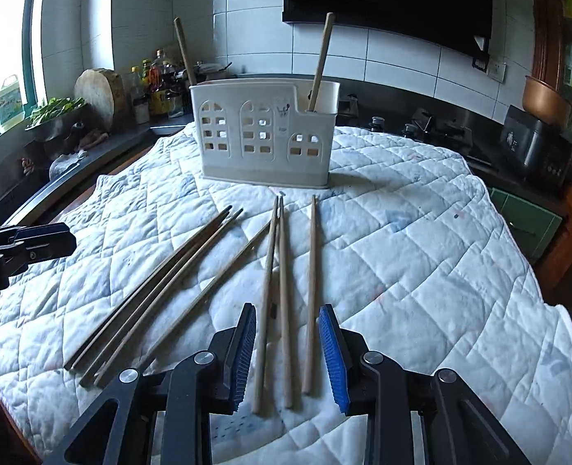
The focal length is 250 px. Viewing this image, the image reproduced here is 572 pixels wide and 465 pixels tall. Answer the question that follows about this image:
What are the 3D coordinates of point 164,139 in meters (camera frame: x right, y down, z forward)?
(-0.283, -0.220, 0.514)

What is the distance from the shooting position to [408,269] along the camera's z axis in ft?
0.755

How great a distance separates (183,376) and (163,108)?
3.398 ft

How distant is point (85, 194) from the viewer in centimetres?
37.4

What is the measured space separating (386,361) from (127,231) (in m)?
0.309

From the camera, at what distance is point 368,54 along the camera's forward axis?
853mm

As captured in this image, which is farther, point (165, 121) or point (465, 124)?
point (465, 124)

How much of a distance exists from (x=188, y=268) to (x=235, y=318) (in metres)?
0.072

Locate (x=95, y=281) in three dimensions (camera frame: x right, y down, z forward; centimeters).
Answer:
(-19.9, 4.8, 20.6)

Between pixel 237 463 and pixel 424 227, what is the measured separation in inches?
12.16

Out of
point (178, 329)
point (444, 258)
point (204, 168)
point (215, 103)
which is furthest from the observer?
point (204, 168)

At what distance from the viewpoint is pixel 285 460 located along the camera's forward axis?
0.105 m

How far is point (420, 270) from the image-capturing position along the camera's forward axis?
0.229m

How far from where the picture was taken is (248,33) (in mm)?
907

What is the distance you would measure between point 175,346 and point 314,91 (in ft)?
0.944

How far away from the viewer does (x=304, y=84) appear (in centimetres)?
30.6

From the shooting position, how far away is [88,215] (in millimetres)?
299

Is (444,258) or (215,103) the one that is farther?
(215,103)

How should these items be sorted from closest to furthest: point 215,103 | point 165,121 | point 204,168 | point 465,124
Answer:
point 215,103 < point 204,168 < point 165,121 < point 465,124

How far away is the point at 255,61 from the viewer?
998mm

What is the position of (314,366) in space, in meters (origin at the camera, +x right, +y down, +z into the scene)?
(0.020, 0.092, 0.157)

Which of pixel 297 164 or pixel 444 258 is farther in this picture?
pixel 297 164

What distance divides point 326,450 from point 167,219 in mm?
286
